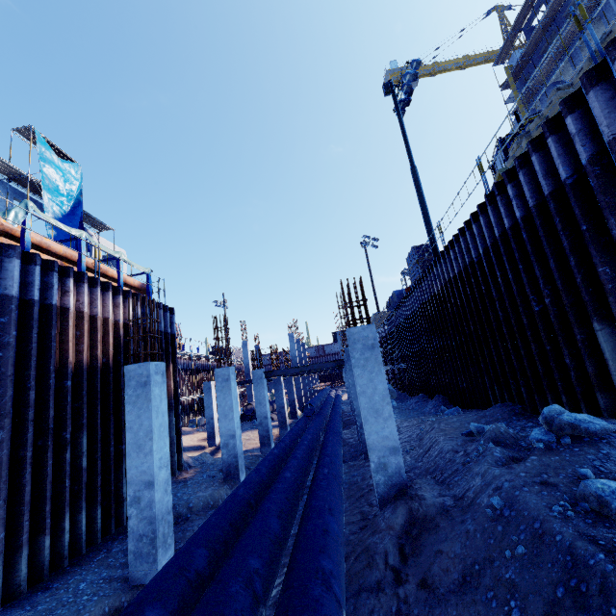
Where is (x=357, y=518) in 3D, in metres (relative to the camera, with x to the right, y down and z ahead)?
(1.06, 4.51, 6.61)

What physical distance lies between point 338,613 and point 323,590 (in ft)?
0.66

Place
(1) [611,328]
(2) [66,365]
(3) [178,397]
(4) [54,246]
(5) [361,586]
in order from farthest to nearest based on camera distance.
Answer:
1. (3) [178,397]
2. (4) [54,246]
3. (2) [66,365]
4. (1) [611,328]
5. (5) [361,586]

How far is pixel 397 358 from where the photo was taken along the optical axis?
987 inches

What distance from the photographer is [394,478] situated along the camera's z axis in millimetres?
5855

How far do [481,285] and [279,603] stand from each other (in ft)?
30.6

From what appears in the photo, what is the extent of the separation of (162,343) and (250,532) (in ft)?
33.1

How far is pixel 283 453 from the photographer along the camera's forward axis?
9219 millimetres

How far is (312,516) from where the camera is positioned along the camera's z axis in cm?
441

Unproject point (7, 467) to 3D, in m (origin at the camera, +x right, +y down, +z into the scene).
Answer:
(-6.13, 3.25, 6.28)

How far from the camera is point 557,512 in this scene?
3629mm

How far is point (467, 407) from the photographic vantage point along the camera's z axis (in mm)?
12359

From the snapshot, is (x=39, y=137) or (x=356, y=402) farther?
(x=39, y=137)

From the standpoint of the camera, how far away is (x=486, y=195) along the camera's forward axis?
839 centimetres

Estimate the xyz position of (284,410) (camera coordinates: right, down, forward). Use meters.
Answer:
(-1.59, 6.93, 20.83)

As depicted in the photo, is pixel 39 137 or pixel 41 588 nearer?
pixel 41 588

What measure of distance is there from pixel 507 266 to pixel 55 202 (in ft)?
91.5

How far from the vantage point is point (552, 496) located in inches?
155

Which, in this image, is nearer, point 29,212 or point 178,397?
point 29,212

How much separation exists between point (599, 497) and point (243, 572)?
161 inches

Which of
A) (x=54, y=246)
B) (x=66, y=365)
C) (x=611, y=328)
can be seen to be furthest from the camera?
(x=54, y=246)

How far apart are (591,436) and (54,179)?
1217 inches

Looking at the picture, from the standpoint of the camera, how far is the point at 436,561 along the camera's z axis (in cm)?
423
